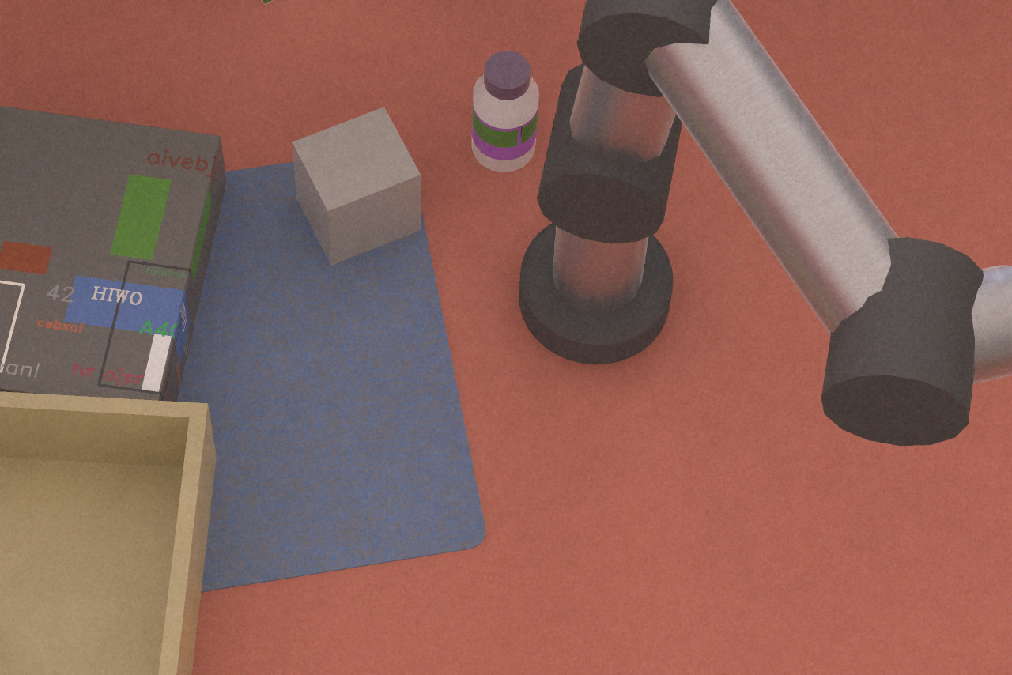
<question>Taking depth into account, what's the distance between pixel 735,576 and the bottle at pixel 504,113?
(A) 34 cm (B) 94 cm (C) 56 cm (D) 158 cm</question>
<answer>(A) 34 cm</answer>
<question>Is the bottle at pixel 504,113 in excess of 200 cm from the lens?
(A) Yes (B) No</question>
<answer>(B) No</answer>
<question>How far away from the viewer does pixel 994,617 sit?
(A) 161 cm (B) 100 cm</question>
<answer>(A) 161 cm</answer>
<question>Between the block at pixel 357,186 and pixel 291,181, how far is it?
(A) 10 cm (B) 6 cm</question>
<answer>(A) 10 cm</answer>
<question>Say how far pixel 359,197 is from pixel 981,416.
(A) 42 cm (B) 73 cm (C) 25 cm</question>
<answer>(A) 42 cm</answer>
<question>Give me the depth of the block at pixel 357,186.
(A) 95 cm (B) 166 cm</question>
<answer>(B) 166 cm</answer>
